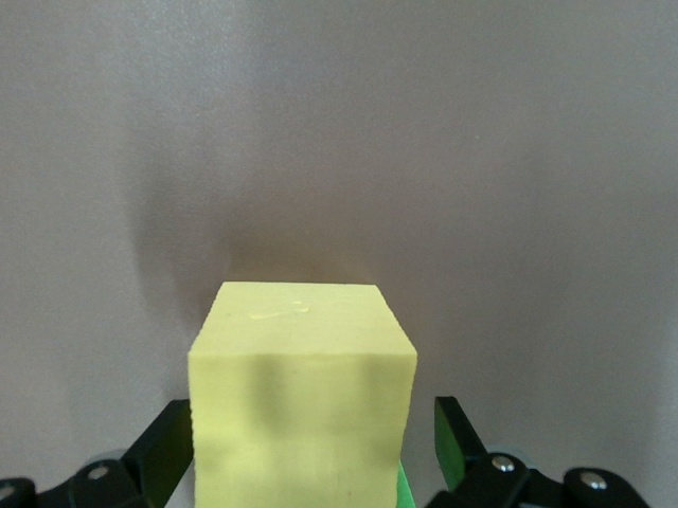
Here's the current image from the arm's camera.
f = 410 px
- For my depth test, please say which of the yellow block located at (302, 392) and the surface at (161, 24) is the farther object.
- The surface at (161, 24).
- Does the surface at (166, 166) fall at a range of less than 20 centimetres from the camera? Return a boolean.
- True
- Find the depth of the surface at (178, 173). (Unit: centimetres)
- 15.1 centimetres.
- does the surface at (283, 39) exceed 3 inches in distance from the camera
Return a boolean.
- True
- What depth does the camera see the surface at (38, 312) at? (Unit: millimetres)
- 159 millimetres.
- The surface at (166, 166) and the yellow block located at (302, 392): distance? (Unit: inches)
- 3.8 inches.
